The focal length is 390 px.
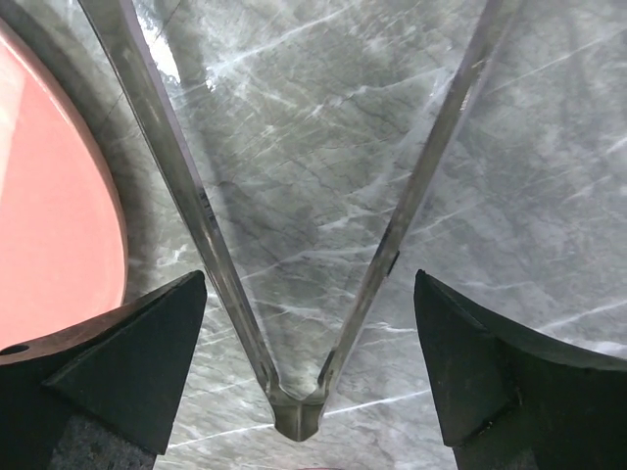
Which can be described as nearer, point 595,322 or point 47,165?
point 47,165

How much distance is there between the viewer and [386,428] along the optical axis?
22.7 centimetres

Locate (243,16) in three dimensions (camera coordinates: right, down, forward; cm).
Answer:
(-2.4, -6.7, 11.9)

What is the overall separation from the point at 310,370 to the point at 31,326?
5.50 inches

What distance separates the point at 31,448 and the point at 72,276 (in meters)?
0.12

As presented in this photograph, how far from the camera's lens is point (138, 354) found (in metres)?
0.10

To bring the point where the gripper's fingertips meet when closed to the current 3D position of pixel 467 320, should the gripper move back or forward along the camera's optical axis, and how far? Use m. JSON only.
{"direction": "back", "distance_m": 0.054}

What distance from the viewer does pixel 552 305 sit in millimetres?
171

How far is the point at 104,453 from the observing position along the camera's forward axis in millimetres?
84

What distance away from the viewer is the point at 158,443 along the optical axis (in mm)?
109

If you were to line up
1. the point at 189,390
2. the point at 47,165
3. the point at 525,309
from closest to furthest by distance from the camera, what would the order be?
1. the point at 47,165
2. the point at 525,309
3. the point at 189,390

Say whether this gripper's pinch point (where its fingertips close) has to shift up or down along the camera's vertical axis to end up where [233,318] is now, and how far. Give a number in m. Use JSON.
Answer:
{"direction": "down", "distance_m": 0.023}

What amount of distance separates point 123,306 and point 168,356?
20mm

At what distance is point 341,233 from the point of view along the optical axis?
15.8 centimetres

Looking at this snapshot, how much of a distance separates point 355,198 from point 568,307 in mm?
111

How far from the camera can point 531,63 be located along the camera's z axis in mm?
121

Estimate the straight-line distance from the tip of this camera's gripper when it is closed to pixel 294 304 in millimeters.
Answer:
35

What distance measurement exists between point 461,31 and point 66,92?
0.13 metres

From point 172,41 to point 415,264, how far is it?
12.3 cm

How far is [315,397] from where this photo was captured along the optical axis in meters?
0.21

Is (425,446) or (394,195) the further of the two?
(425,446)

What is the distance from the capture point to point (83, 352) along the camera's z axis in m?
0.08

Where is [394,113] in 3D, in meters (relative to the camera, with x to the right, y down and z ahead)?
(0.025, -0.041, 0.131)

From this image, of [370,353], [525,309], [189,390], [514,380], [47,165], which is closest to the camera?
[514,380]

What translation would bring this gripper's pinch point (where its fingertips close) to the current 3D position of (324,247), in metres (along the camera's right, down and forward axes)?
(0.007, -0.012, 0.013)

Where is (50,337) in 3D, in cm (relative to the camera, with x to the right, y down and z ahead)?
(-6.0, 2.3, 8.5)
